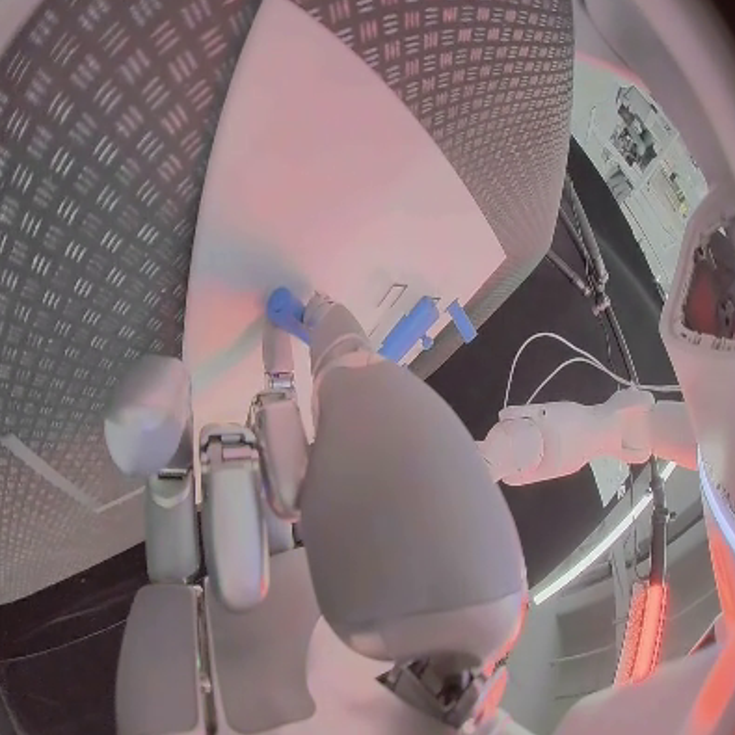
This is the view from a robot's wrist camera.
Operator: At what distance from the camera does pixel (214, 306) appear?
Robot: 9.2cm.
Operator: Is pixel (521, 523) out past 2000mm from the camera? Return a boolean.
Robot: False
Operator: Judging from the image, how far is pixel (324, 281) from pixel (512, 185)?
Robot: 19.0cm.
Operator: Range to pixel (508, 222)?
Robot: 24.6cm.
